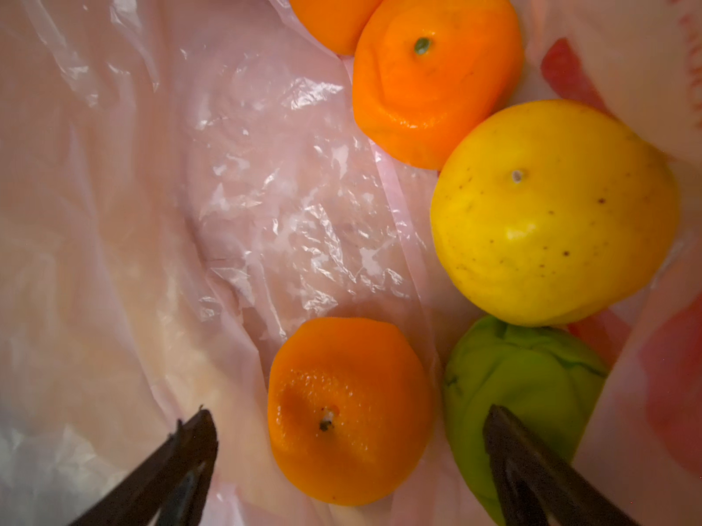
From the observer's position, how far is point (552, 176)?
3.49 inches

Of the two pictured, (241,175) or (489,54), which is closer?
(489,54)

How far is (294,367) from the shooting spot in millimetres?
129

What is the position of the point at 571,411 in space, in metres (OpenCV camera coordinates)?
(0.074, 0.046, 0.098)

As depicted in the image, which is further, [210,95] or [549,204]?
[210,95]

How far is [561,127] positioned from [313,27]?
0.125m

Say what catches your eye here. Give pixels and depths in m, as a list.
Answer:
- orange (348, 410): 0.119 m
- bumpy green fruit (530, 373): 0.103 m
- yellow fruit (552, 209): 0.088 m

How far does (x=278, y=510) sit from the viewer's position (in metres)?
0.173

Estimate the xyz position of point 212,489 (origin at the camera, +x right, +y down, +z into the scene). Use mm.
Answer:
(-83, 127, 180)

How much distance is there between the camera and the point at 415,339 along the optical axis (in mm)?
163

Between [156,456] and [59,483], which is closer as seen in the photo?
[156,456]

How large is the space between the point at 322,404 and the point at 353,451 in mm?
21

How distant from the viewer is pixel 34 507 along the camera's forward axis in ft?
0.671

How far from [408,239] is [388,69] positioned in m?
0.078

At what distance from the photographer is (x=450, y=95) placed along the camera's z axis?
114 millimetres

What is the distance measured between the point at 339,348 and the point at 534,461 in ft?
0.246

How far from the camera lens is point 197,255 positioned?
0.190 m

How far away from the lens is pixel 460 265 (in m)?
0.108
